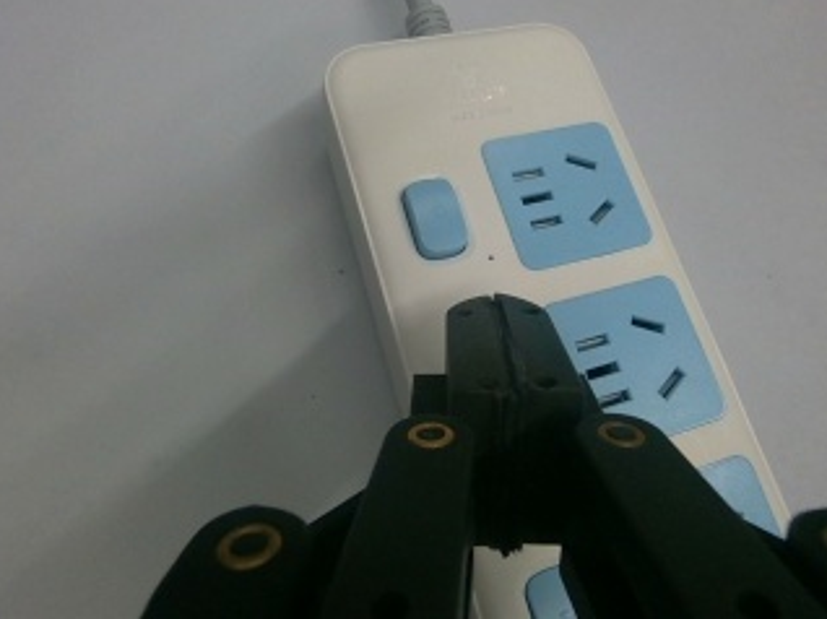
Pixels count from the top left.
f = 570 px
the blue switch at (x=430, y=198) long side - 2cm
